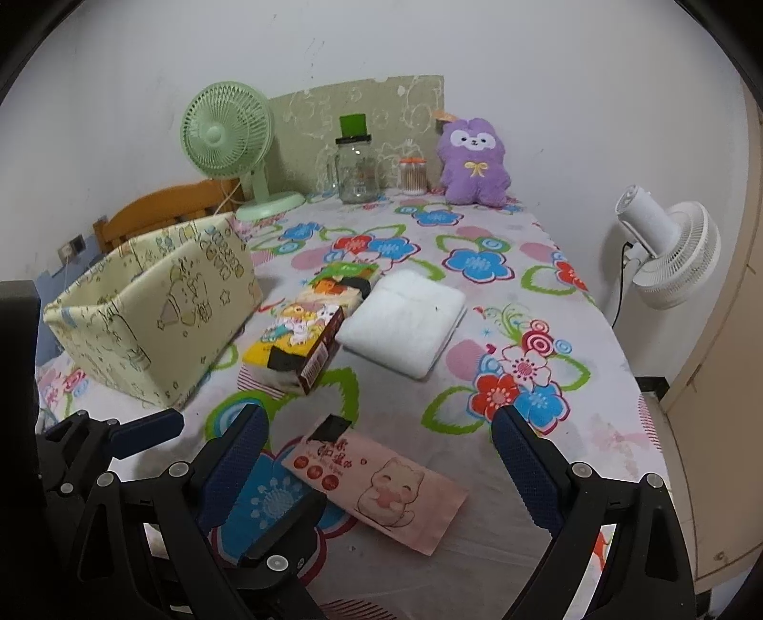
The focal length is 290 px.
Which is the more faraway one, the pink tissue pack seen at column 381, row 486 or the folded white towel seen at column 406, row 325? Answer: the folded white towel
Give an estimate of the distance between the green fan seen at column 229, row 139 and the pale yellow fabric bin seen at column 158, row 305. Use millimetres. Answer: approximately 452 millimetres
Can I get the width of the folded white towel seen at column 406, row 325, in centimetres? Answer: approximately 6.9 centimetres
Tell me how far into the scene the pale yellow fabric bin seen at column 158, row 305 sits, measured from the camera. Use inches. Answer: approximately 6.0 inches
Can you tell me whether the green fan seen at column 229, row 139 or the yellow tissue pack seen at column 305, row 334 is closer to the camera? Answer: the yellow tissue pack
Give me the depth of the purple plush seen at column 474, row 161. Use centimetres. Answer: approximately 46.4 centimetres
